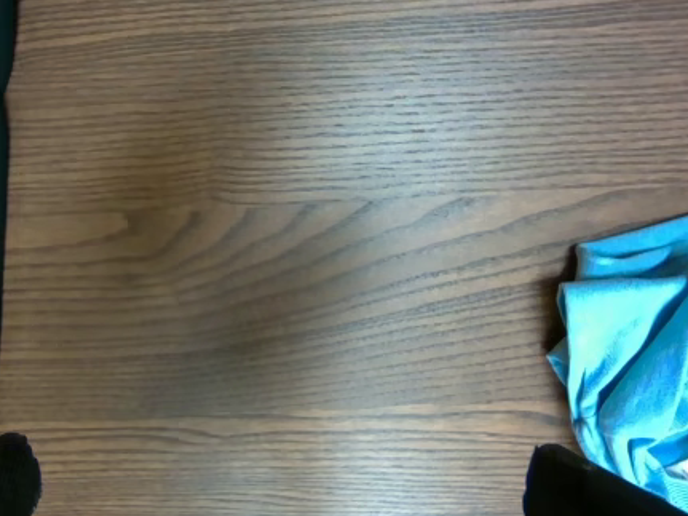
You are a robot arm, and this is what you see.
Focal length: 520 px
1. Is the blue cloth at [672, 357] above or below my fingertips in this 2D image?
Above.
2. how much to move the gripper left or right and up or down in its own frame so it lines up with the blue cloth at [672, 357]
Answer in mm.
Right 201 millimeters and down 80 millimeters.
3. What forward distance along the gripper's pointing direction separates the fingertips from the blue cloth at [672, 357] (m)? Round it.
0.15 meters.
